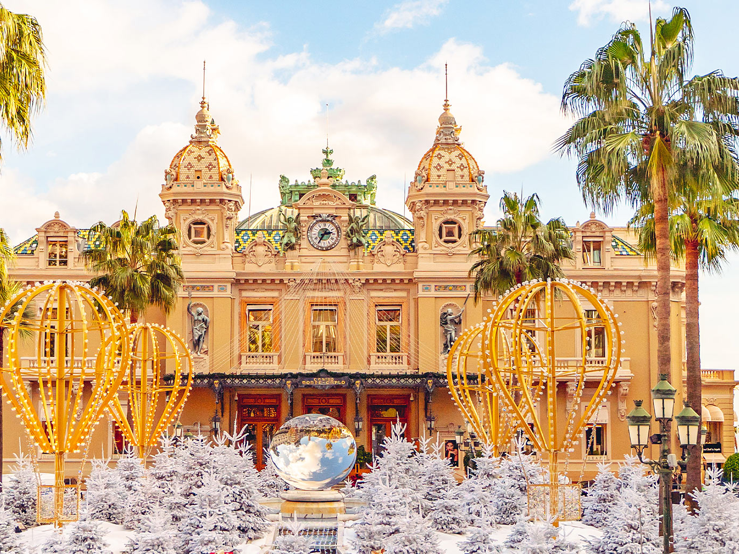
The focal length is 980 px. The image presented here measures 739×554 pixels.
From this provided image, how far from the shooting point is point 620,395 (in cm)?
4410

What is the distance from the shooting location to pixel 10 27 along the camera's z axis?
21340 mm

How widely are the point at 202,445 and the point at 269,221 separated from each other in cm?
2911

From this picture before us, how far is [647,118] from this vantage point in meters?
23.7

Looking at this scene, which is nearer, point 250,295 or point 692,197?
point 692,197

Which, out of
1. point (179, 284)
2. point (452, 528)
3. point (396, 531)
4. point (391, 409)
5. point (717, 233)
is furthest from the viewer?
point (391, 409)

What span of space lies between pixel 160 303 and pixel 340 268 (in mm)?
10801

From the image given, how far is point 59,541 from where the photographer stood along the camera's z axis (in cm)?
1743

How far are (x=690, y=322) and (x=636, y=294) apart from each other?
19.3 meters

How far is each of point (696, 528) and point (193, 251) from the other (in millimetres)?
29746

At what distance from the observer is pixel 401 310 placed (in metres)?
44.5

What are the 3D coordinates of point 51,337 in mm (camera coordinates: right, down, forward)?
(-14684, 2798, 44829)

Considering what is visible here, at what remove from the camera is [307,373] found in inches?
1636

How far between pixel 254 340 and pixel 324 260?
4832 mm

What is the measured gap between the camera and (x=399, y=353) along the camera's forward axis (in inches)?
1719

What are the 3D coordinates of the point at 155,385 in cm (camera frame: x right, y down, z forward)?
(-621, 315, 2821)

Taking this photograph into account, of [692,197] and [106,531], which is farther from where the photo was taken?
[692,197]

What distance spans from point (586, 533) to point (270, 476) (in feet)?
32.9

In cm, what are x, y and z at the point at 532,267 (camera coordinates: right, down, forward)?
(558, -33, 3399)

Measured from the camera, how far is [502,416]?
3284 centimetres

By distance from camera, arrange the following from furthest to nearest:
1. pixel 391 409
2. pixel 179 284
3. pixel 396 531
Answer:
pixel 391 409 → pixel 179 284 → pixel 396 531

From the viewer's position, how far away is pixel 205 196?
43.8 meters
